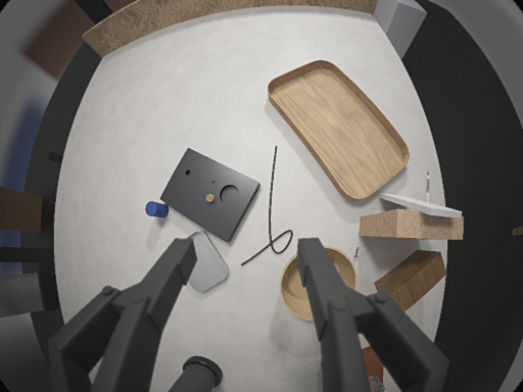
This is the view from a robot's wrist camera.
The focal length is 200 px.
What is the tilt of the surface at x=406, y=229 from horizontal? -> around 0 degrees
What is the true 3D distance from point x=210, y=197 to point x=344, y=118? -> around 309 millimeters
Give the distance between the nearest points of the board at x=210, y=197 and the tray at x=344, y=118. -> around 112 millimeters
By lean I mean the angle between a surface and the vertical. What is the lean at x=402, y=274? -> around 0 degrees
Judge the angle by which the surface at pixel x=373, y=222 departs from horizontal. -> around 90 degrees
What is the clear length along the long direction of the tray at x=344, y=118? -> around 300 millimeters
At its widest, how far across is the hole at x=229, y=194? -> around 37 millimeters
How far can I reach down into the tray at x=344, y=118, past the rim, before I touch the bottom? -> around 26 millimeters
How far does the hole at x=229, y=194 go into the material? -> around 11 millimeters
